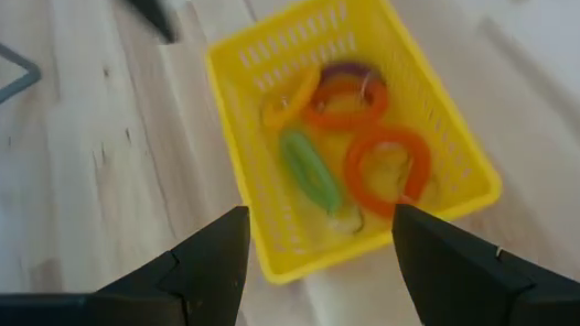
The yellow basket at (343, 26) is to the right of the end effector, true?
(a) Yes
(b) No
(a) Yes
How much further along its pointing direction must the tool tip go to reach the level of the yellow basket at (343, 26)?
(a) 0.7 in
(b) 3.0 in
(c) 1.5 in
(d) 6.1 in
(d) 6.1 in
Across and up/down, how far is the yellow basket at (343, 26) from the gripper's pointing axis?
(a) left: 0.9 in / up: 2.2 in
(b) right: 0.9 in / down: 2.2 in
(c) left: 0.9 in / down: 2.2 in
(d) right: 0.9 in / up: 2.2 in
(d) right: 0.9 in / up: 2.2 in
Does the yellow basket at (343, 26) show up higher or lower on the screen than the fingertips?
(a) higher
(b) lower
(a) higher
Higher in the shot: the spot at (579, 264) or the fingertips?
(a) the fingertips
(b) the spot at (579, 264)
(a) the fingertips
